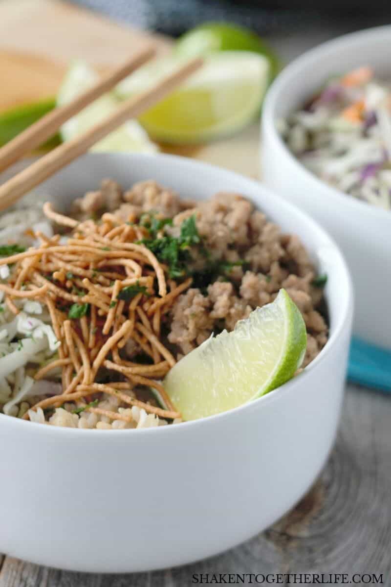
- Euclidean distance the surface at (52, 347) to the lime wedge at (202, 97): 0.18 m
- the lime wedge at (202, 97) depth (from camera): 0.45 m
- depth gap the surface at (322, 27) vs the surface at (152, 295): 0.29 m
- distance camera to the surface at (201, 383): 0.29 m
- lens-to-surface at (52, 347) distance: 0.30 m
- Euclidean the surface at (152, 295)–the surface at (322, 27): 0.33 m
